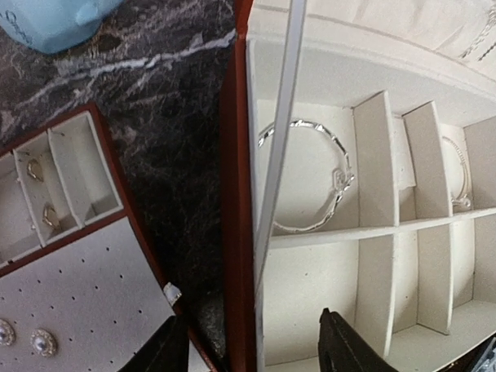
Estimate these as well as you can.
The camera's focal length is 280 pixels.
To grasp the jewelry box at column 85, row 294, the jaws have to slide left.
